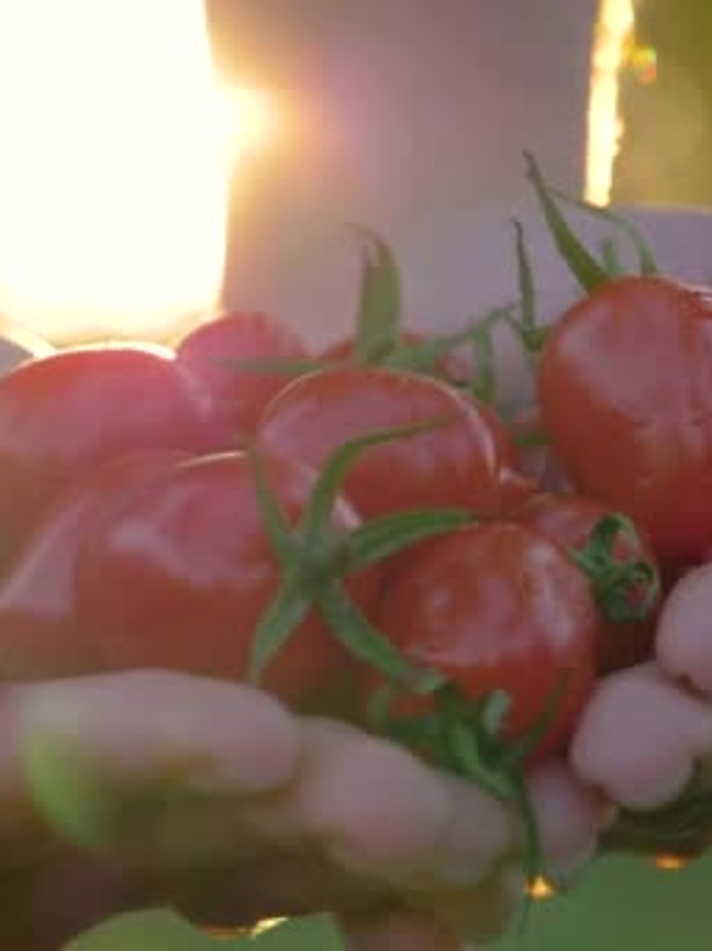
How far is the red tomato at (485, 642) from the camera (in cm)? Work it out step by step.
Opposite edges: (398, 557), (584, 707)
Real span: about 2.8 cm
Apparent span = sqrt((584 - 398)^2 + (707 - 557)^2) = 239 px
Focal length: about 2780 px
Depth = focal length * real span / apparent span = 2780 * 2.8 / 239 = 32.6 cm
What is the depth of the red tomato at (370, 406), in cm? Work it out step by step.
Opposite edges: (256, 438), (495, 438)
Real span: about 3.0 cm
Apparent span = 495 - 256 = 239 px
Depth = focal length * real span / apparent span = 2780 * 3.0 / 239 = 34.9 cm
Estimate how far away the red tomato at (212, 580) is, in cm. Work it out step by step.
Opposite edges: (82, 626), (324, 626)
Real span: about 2.9 cm
Apparent span = 324 - 82 = 242 px
Depth = focal length * real span / apparent span = 2780 * 2.9 / 242 = 33.3 cm
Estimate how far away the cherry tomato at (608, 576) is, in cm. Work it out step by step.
Opposite edges: (546, 491), (637, 663)
Real span: about 2.5 cm
Apparent span = sqrt((637 - 546)^2 + (663 - 491)^2) = 195 px
Depth = focal length * real span / apparent span = 2780 * 2.5 / 195 = 35.6 cm
